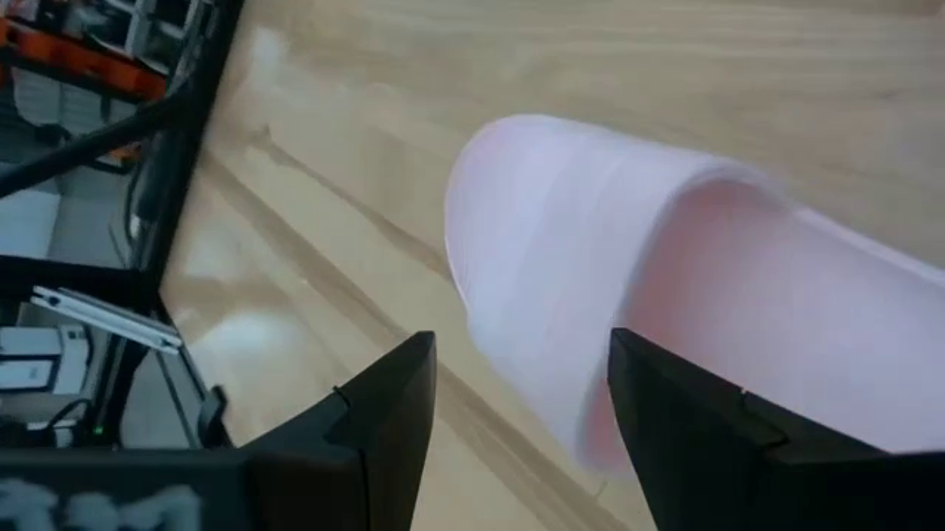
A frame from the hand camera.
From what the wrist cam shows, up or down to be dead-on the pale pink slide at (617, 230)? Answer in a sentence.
It has to go up to point at the pale pink slide at (617, 230).

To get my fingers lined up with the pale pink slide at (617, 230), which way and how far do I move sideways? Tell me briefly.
2.7 cm right, more or less.

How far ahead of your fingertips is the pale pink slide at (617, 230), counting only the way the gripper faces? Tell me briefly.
Still 2.6 cm.

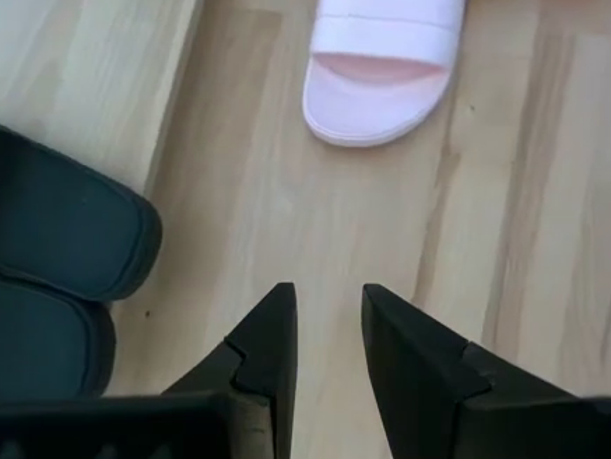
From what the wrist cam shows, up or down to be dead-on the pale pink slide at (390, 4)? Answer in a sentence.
It has to go up to point at the pale pink slide at (390, 4).

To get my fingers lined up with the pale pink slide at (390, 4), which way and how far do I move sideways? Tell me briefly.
5.6 cm right, more or less.

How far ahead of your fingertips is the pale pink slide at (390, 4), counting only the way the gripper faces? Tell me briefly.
Still 22.6 cm.

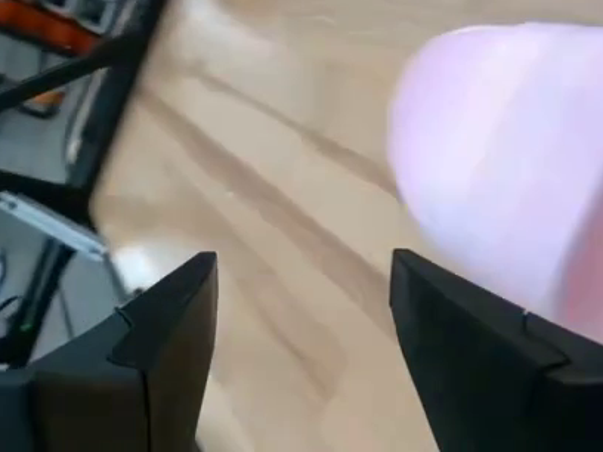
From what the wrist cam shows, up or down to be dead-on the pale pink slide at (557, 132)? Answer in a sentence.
It has to go up to point at the pale pink slide at (557, 132).

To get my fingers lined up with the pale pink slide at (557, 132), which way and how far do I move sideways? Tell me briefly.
8.2 cm right, more or less.

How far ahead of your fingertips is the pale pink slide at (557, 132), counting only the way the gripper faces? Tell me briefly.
Still 4.7 cm.

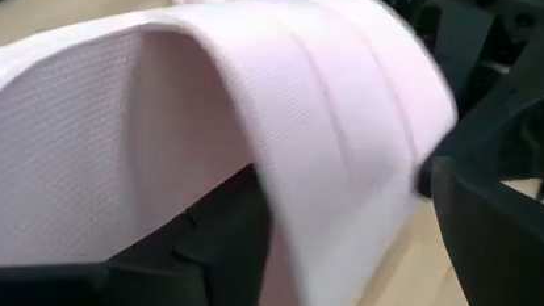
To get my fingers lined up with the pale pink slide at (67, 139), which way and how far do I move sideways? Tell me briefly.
7.0 cm left, more or less.

